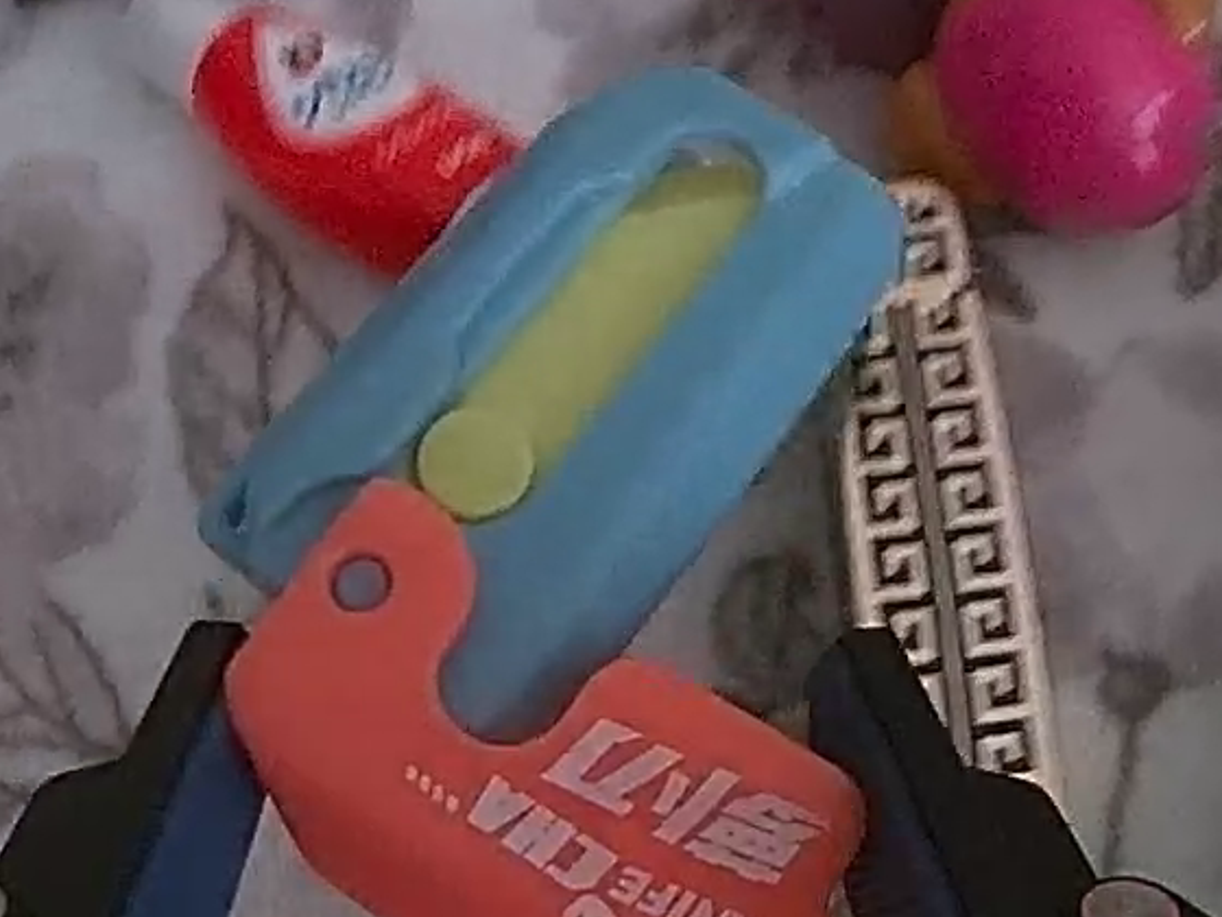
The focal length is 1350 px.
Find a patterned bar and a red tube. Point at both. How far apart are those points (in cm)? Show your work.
Patterned bar: pixel (941, 490), depth ≈ 14.3 cm
Red tube: pixel (341, 129), depth ≈ 17.2 cm
Gap in the image plane ≈ 8.2 cm
Depth gap = 17.2 - 14.3 = 2.9 cm
Distance = √(gap in the image plane² + depth gap²) = √(8.2² + 2.9²) = 8.7 cm
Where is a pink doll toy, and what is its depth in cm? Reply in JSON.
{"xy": [1007, 31], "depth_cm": 14.9}
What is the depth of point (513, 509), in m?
0.112
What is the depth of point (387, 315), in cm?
12.2
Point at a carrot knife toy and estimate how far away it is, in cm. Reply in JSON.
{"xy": [570, 490], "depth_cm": 11.2}
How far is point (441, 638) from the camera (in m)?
0.107
